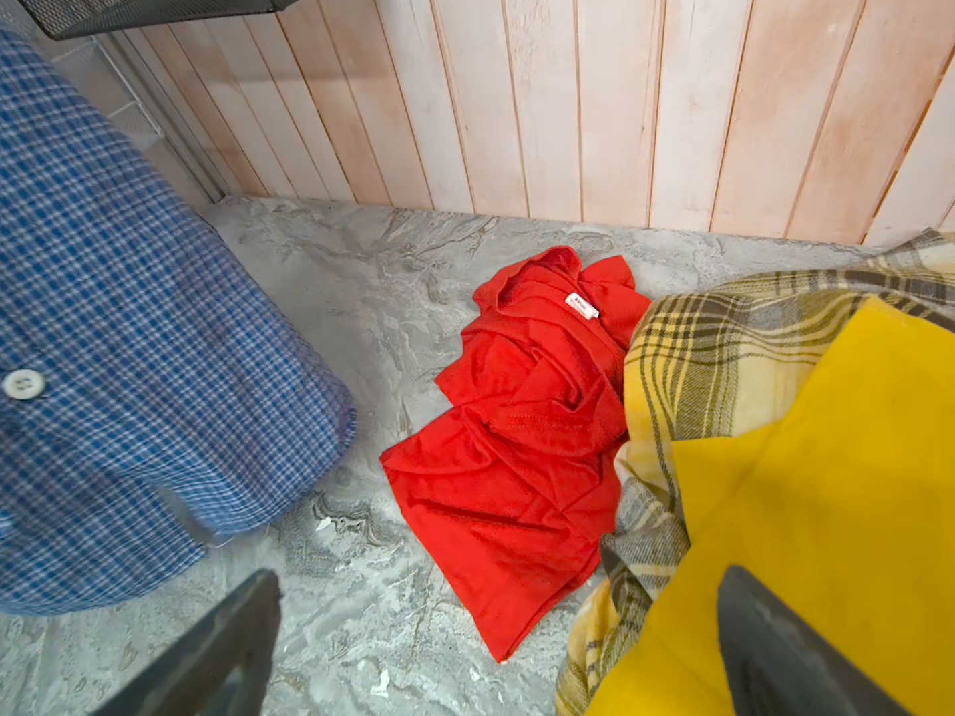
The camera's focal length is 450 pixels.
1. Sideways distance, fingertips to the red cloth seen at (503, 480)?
0.7cm right
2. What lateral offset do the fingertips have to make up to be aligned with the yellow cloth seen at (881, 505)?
14.0cm right
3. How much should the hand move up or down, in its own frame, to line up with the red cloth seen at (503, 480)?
15.8cm down
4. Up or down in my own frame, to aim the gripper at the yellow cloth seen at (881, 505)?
down
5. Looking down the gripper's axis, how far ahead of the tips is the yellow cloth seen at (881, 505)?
approx. 5.6cm
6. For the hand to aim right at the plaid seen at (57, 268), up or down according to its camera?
up
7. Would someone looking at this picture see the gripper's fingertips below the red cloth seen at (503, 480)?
yes
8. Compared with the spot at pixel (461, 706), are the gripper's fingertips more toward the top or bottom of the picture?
top
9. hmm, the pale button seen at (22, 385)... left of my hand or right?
left
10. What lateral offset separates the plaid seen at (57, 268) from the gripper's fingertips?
19.4cm left
